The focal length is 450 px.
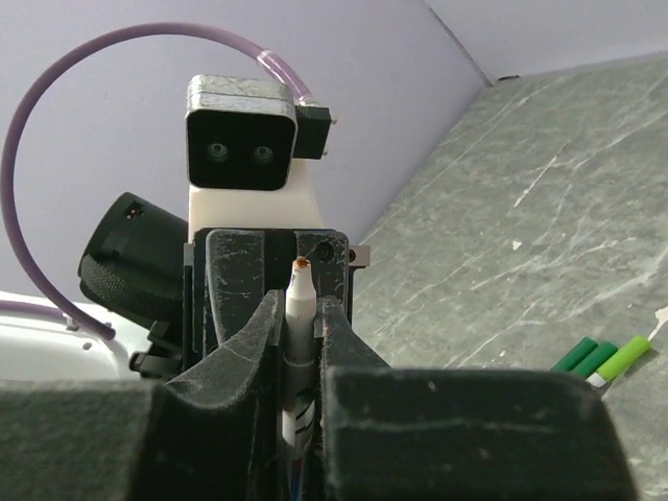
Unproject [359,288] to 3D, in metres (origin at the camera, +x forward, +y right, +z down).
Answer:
(0.709, 0.039, 0.059)

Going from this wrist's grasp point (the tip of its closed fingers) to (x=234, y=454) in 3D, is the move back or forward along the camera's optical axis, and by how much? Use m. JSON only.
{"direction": "back", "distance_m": 0.086}

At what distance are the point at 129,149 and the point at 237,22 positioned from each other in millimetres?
252

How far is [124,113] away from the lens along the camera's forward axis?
65.6 centimetres

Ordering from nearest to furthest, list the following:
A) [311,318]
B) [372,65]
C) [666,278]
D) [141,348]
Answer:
[311,318]
[141,348]
[666,278]
[372,65]

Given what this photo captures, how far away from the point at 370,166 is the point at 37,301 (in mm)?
578

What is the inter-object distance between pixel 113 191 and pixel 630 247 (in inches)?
25.97

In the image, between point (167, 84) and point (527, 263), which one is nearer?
point (527, 263)

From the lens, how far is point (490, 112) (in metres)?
0.744

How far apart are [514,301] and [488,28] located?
1.588 ft

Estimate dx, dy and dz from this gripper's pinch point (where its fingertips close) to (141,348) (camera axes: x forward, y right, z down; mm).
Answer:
(148, -119, 47)

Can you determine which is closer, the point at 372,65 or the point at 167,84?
the point at 167,84

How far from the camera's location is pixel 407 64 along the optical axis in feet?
2.565

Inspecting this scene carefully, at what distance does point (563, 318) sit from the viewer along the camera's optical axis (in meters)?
0.408

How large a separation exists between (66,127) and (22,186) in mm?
104

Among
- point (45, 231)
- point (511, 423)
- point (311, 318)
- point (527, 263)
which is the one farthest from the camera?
point (45, 231)

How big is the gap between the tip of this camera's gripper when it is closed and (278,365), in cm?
3.9

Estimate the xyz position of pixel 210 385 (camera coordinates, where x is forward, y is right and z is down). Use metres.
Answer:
(0.075, -0.021, 0.022)

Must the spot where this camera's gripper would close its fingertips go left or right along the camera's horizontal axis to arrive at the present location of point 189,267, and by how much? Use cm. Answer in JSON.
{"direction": "left", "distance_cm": 5.0}

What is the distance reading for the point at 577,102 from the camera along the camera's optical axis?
1.920ft

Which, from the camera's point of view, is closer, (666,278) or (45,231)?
(666,278)

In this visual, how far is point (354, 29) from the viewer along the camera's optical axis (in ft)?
2.422

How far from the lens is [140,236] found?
0.241m

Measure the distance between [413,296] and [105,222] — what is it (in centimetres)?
42.6

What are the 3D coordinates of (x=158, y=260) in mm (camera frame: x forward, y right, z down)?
(240, -94, 5)

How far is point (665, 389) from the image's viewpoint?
315mm

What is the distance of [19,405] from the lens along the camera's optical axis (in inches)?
1.27
